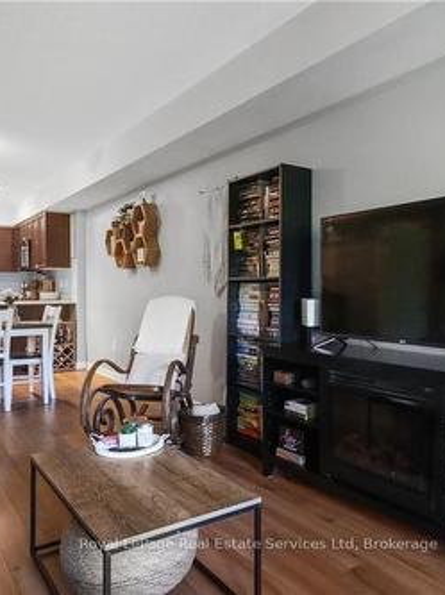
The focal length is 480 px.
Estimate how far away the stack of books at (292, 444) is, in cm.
290.4
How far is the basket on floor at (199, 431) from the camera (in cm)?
329.1
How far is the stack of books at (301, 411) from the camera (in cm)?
284.0
